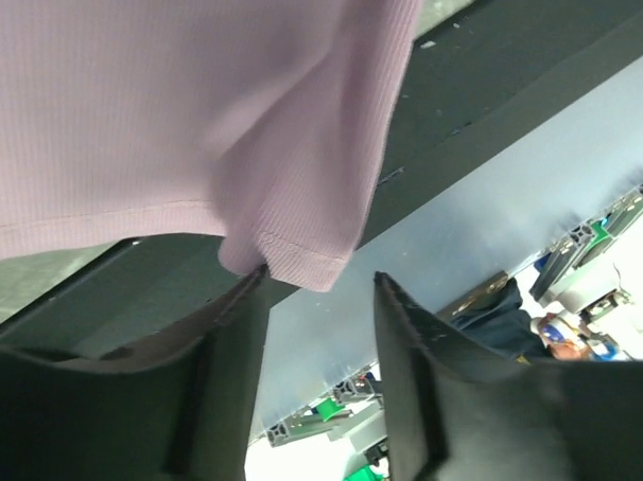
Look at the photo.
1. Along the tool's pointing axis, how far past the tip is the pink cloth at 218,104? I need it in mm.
35
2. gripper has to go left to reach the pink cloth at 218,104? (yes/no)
Yes
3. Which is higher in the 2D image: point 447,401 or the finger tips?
The finger tips
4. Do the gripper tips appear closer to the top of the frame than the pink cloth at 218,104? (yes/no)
No
